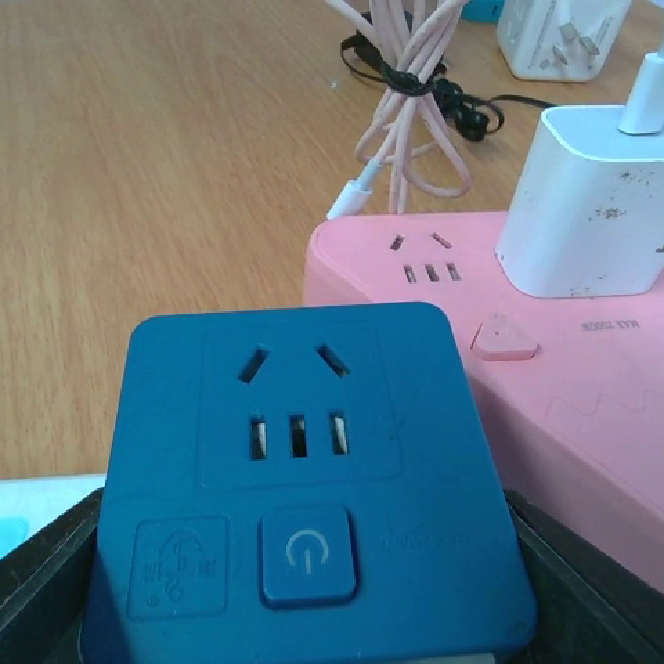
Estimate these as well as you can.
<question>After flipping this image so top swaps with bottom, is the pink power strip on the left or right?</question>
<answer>right</answer>
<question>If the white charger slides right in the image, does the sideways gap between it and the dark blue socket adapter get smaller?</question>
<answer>no</answer>
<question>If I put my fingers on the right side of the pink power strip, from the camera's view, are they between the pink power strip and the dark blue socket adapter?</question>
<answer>no</answer>
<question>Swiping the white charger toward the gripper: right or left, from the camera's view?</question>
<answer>left</answer>
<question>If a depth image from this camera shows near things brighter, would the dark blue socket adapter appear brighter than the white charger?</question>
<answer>yes</answer>
